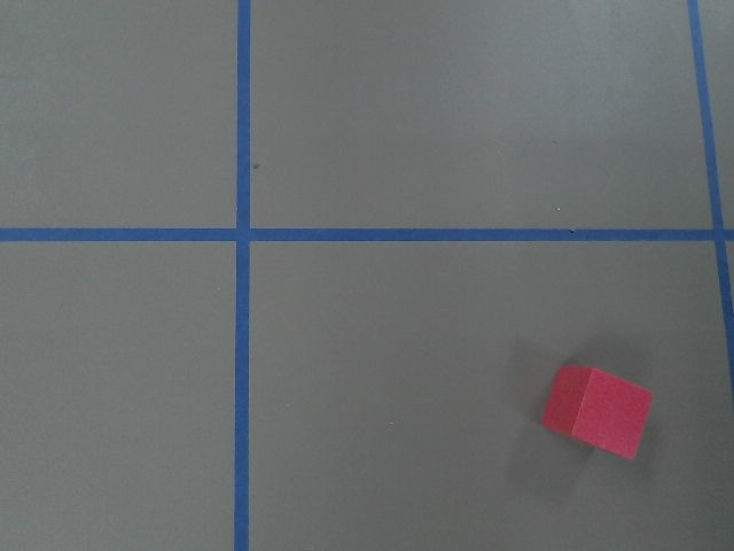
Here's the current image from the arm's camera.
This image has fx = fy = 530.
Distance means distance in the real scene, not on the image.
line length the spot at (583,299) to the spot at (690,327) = 0.097 meters
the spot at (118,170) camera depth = 0.412 meters
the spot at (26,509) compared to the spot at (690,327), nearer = the spot at (26,509)
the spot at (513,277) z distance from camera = 0.436 meters
